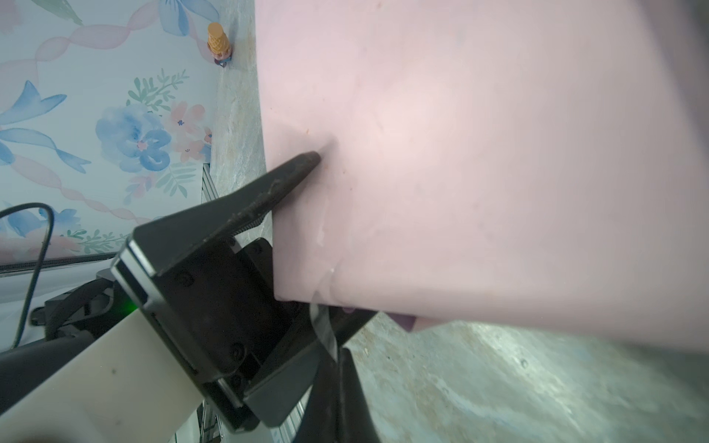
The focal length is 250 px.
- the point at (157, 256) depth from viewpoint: 10.0 centimetres
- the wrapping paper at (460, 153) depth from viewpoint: 5.4 centimetres
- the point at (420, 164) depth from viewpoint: 6.2 centimetres
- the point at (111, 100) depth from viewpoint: 50.6 centimetres
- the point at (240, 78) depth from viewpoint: 40.2 centimetres
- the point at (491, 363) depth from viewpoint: 12.6 centimetres
